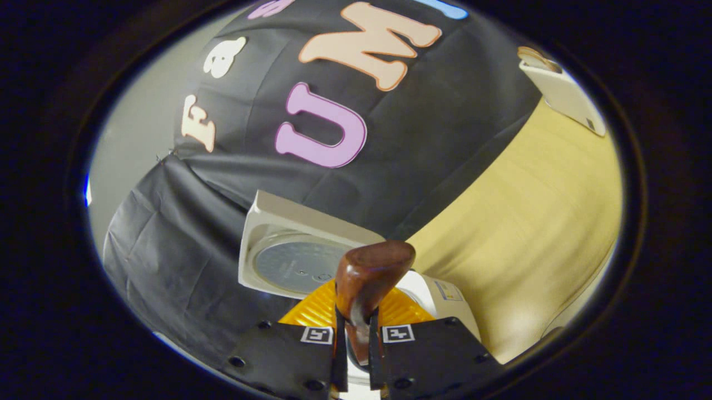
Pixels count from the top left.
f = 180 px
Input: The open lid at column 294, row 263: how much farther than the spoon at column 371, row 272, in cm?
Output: 17.4 cm
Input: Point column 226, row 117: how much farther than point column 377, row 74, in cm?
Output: 7.7 cm
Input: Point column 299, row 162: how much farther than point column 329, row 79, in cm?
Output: 15.0 cm
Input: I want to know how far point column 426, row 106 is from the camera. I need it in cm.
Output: 40.8 cm
